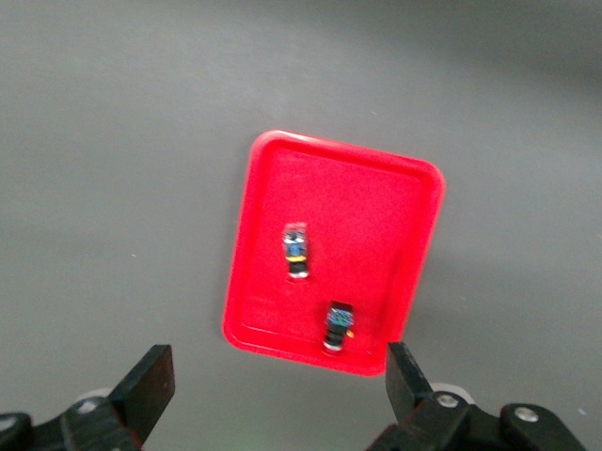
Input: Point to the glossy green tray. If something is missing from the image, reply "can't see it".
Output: can't see it
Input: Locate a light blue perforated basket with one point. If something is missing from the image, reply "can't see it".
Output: can't see it
Input: How much distance separates the camera from the red tray near (376, 206)? If something is missing from the image, reply "can't see it".
Output: 20.8 in.
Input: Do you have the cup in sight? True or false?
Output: False.
